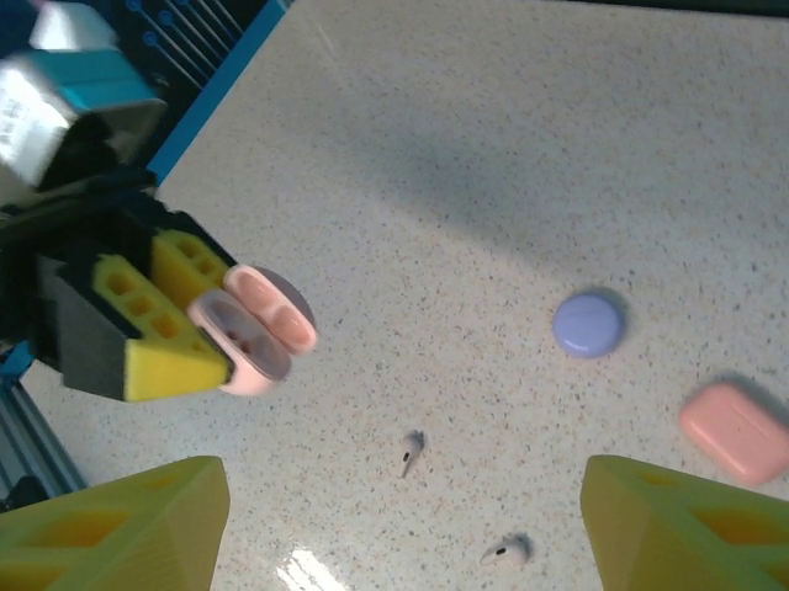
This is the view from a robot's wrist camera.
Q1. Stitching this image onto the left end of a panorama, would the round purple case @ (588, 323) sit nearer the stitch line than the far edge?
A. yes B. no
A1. A. yes

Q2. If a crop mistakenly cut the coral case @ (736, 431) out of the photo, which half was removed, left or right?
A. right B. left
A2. A. right

